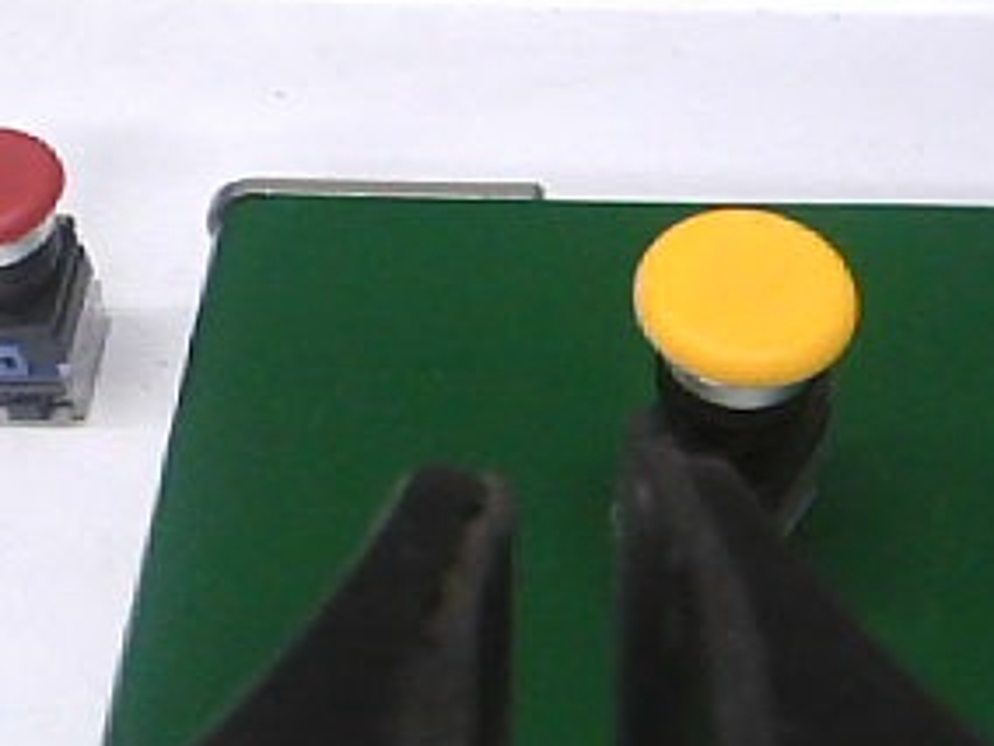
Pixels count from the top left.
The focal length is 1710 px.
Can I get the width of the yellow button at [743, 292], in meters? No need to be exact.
The width of the yellow button at [743, 292] is 0.04 meters.
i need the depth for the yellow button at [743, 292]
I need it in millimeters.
The yellow button at [743, 292] lies at roughly 304 millimeters from the camera.
